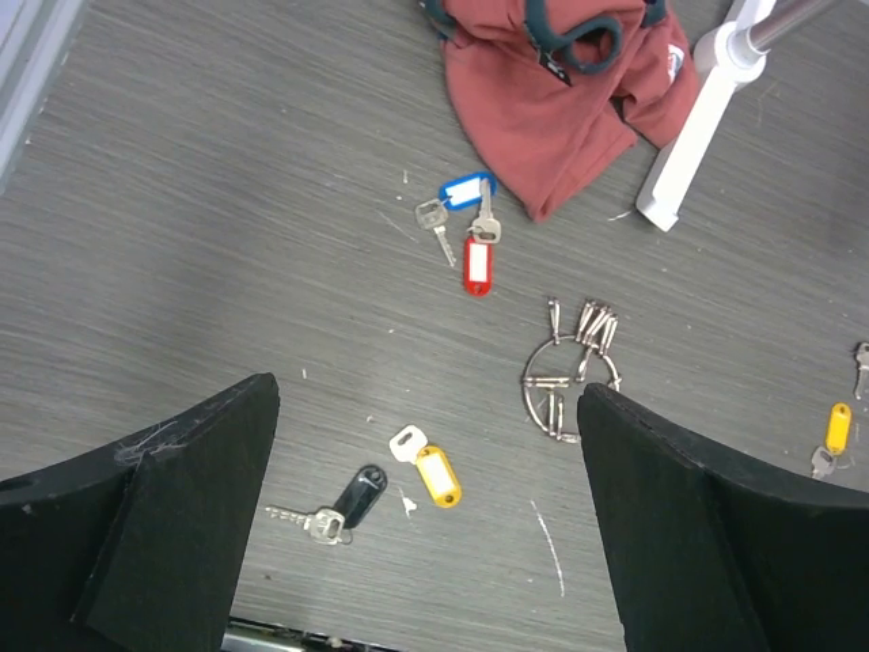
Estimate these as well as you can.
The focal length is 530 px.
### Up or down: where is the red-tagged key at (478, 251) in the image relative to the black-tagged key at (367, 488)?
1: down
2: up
2

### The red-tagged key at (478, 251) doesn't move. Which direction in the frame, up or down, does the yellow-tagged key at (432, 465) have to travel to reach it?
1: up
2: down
1

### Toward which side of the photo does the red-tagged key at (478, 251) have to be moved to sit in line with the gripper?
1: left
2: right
1

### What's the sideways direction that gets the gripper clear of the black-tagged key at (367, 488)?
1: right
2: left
1

